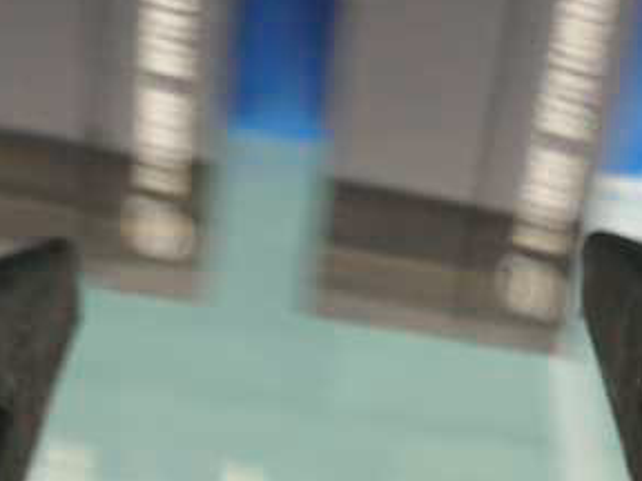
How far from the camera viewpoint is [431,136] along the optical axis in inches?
10.35

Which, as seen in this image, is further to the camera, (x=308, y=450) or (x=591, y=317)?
(x=308, y=450)

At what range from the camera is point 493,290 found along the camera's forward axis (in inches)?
10.85

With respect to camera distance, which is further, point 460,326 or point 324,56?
point 324,56

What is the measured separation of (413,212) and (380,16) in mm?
38

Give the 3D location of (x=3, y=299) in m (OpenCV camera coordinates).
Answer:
(-0.030, 0.006, 0.139)

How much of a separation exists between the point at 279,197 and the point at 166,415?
0.09 m

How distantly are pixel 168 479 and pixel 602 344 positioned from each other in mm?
132

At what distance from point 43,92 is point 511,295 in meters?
0.10

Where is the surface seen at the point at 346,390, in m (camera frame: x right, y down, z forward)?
(0.005, 0.031, 0.294)

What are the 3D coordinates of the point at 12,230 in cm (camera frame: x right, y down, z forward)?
(-5.9, -0.2, 27.5)

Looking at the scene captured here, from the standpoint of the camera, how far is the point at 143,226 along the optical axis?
27.4 centimetres

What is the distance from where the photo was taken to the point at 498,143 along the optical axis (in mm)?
263

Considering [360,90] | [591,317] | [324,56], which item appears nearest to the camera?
[591,317]

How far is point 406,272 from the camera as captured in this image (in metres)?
0.28

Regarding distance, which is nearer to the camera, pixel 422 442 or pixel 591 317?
pixel 591 317

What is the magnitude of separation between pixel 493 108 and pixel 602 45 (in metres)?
0.02

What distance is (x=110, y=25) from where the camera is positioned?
258mm

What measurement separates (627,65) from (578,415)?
6.9 cm

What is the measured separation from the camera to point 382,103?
0.856 ft

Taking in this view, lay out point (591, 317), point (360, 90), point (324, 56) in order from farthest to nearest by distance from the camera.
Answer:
point (324, 56) > point (360, 90) > point (591, 317)

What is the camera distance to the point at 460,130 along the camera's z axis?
0.26 metres

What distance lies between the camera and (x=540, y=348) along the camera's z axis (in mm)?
280
